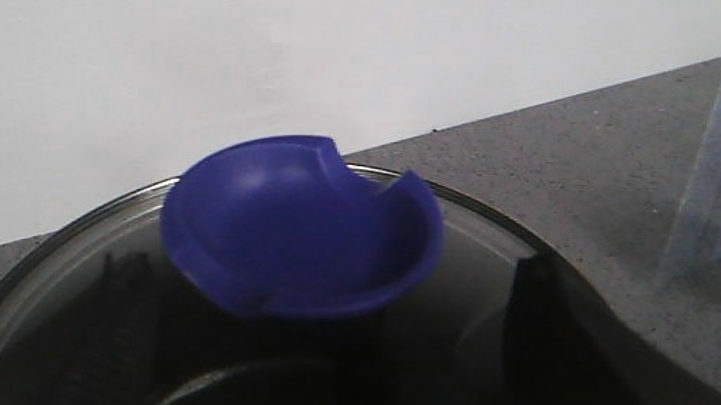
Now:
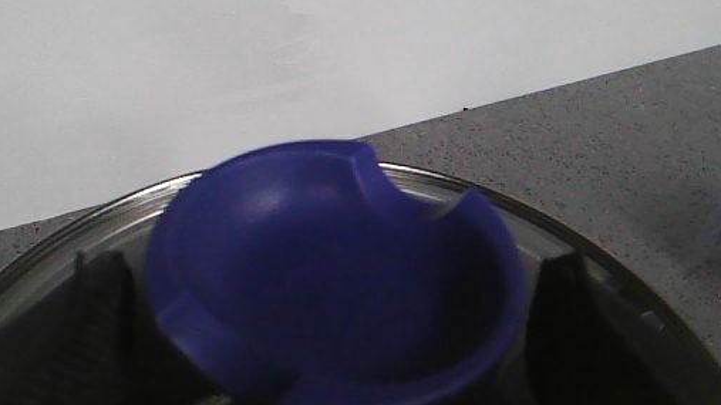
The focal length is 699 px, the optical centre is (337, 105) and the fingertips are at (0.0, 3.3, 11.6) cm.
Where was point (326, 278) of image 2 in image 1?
[297, 237]
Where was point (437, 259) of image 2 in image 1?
[382, 220]
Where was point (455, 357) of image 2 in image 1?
[392, 283]
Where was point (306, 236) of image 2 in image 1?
[282, 208]
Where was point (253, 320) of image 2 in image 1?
[242, 264]
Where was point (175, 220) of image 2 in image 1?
[182, 194]
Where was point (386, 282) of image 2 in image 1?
[343, 238]
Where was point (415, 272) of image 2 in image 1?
[366, 230]
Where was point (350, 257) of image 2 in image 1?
[316, 222]
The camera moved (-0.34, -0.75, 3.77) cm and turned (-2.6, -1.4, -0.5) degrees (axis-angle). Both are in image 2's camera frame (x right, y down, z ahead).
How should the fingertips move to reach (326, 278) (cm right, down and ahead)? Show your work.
Same point in image 1: (297, 237)
Lens distortion: small
Without the rotation = (297, 237) rotated by (2.6, 1.4, 0.5) degrees = (313, 204)
Shift in y = 204 - 278 = -74 px
Pixels from centre = 204 - 105 = 99 px
Depth = (focal length * move down - pixels from centre * move ahead) / shift = (699 * (-0.75) - 99 * 3.77) / (-74) = (-524.25 - 373.23) / (-74) = -897.48 / (-74) = 12.1 cm
Right of the camera = (x - centre x) * depth / focal length = (326 - 337) * 12.1 / 699 = -0.2 cm
Down from the camera = (y - centre y) * depth / focal length = (278 - 105) * 12.1 / 699 = 3.0 cm
From the fingertips = (right, down, depth) - fingertips = (-0.2, 3.0, 12.1) - (0.0, 3.3, 11.6) = (-0.2, -0.3, 0.5) cm
Would closing now pinch that exact spot? maybe
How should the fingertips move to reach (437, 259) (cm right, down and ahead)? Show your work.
Same point in image 1: (382, 220)
Lens distortion: small
Without the rotation = (382, 220) rotated by (2.6, 1.4, 0.5) degrees = (398, 188)
Shift in y = 188 - 259 = -71 px
Pixels from centre = 188 - 105 = 83 px
Depth = (focal length * move down - pixels from centre * move ahead) / shift = (699 * (-0.75) - 83 * 3.77) / (-71) = (-524.25 - 312.91) / (-71) = -837.16 / (-71) = 11.8 cm
Right of the camera = (x - centre x) * depth / focal length = (437 - 337) * 11.8 / 699 = 1.7 cm
Down from the camera = (y - centre y) * depth / focal length = (259 - 105) * 11.8 / 699 = 2.6 cm
From the fingertips = (right, down, depth) - fingertips = (1.7, 2.6, 11.8) - (0.0, 3.3, 11.6) = (1.7, -0.7, 0.2) cm
Would closing now pinch that exact spot? yes
